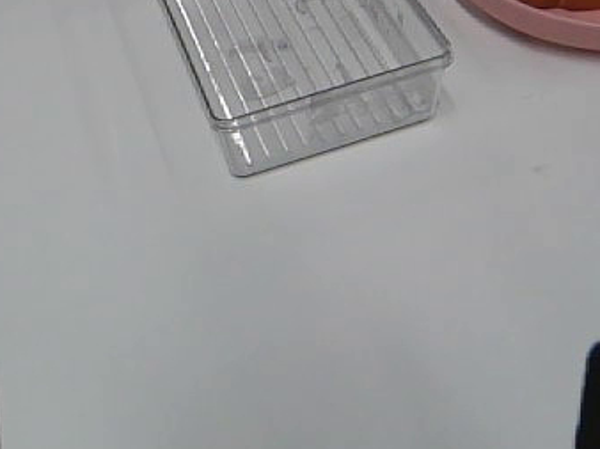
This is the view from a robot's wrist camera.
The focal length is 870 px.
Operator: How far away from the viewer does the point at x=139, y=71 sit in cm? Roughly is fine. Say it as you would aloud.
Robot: Fifty-three centimetres
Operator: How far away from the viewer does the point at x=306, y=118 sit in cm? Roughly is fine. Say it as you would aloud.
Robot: Forty-six centimetres
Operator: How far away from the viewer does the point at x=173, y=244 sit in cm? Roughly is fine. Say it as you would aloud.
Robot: Forty-five centimetres
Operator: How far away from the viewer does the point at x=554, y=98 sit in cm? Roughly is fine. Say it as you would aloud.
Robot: Fifty centimetres
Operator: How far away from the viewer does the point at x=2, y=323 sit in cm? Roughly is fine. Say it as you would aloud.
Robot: Forty-two centimetres
